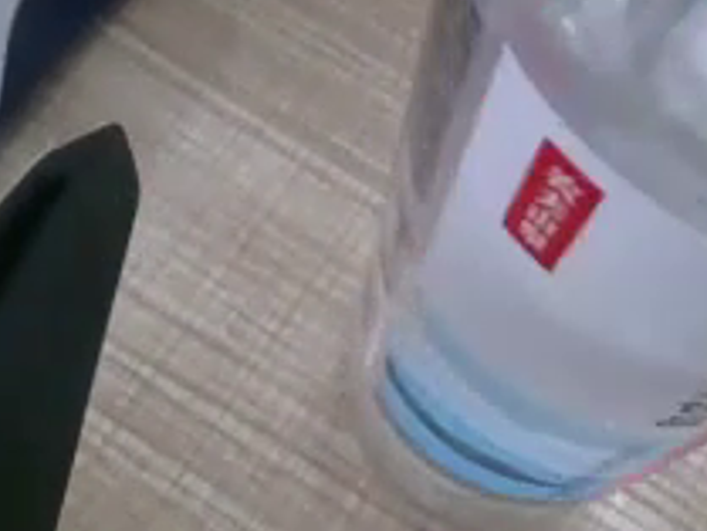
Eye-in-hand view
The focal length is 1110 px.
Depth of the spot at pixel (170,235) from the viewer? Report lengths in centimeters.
22.9
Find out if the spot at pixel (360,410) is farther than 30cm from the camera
nope
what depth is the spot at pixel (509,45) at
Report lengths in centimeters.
8.6
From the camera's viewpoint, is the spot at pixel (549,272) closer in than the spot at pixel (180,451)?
yep
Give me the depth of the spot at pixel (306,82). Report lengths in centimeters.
24.0
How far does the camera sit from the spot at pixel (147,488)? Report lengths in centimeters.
21.4
